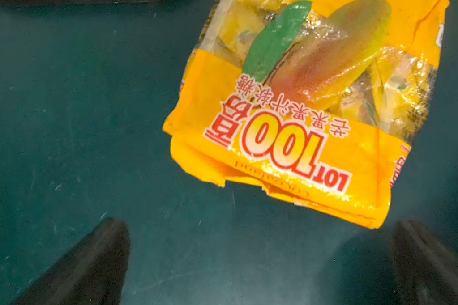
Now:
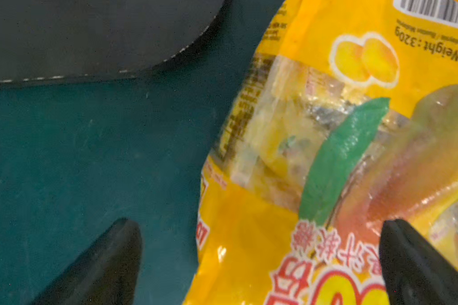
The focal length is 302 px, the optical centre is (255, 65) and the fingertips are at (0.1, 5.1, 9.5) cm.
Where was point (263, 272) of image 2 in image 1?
[216, 100]
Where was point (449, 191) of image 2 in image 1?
[354, 69]
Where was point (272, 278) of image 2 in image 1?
[221, 105]
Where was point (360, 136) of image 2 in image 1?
[290, 27]
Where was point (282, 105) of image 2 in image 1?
[237, 3]
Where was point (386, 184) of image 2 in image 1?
[308, 62]
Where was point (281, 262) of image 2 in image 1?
[228, 97]
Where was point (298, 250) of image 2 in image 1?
[241, 93]
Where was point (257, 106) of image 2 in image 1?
[220, 3]
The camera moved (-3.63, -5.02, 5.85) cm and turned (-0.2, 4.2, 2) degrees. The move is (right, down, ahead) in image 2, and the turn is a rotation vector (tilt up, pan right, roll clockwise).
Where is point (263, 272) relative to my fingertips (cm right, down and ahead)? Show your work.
Match in image 1: (216, 100)
Lens distortion: small
Corrected for the turn = (216, 100) rotated by (0.2, -4.2, -2) degrees = (195, 101)
Shift in y = 101 - 272 = -171 px
Pixels from centre = 101 - 65 = 36 px
Depth = (focal length * move down - pixels from centre * move ahead) / shift = (302 * (-5.02) - 36 * 5.85) / (-171) = (-1516.04 - 210.6) / (-171) = -1726.64 / (-171) = 10.1 cm
Right of the camera ≈ 0.3 cm
Down from the camera ≈ 6.5 cm
Offset = (right, down, depth) - fingertips = (0.3, 6.5, 10.1) - (0.1, 5.1, 9.5) = (0.2, 1.4, 0.6) cm
Between the fingers? maybe
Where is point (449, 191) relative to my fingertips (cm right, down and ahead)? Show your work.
Match in image 1: (354, 69)
Lens distortion: small
Corrected for the turn = (354, 69) rotated by (0.2, -4.2, -2) degrees = (330, 65)
Shift in y = 65 - 191 = -126 px
Pixels from centre = 65 - 65 = 0 px
Depth = (focal length * move down - pixels from centre * move ahead) / shift = (302 * (-5.02) - 0 * 5.85) / (-126) = (-1516.04 - 0) / (-126) = -1516.04 / (-126) = 12.0 cm
Right of the camera ≈ 7.6 cm
Down from the camera ≈ 4.7 cm
Offset = (right, down, depth) - fingertips = (7.6, 4.7, 12.0) - (0.1, 5.1, 9.5) = (7.5, -0.4, 2.5) cm
Between the fingers? no
